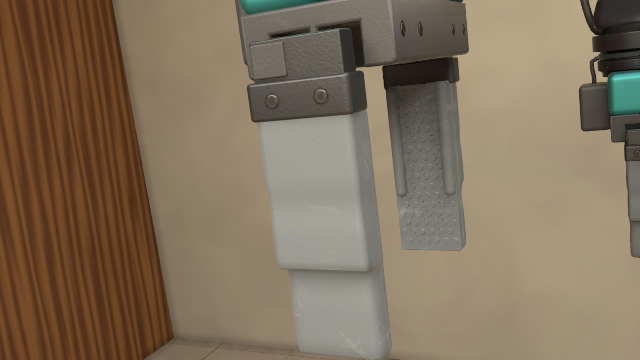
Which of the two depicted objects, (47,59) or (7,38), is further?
(47,59)

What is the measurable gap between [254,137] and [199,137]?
0.26 meters

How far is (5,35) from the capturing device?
2.07m

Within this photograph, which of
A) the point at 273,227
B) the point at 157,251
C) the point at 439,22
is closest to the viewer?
the point at 273,227

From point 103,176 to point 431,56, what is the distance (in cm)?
241.2

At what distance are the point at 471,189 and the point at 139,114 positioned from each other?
4.631ft

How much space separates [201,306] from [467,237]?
1.22 m

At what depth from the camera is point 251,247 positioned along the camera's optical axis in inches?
97.86

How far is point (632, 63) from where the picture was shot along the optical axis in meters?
0.45

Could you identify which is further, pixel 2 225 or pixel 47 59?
pixel 47 59

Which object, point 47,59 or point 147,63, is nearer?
point 47,59

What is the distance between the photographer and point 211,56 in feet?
7.78

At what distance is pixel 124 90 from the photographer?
2.56m

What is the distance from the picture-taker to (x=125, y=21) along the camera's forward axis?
8.243 feet

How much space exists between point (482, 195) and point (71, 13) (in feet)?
5.45

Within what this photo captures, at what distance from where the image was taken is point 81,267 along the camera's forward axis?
2.32 meters

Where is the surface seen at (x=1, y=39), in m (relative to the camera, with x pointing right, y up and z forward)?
(-1.070, 0.472, 2.059)

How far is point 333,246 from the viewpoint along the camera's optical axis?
0.17 metres

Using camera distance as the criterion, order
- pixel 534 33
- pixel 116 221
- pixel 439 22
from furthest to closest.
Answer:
pixel 116 221 > pixel 534 33 > pixel 439 22

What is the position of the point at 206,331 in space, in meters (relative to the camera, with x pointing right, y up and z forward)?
(-0.498, -0.664, 2.687)

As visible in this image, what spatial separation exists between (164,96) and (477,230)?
135.0cm

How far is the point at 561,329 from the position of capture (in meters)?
2.02

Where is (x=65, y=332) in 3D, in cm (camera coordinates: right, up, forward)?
(-93.2, -55.9, 224.5)
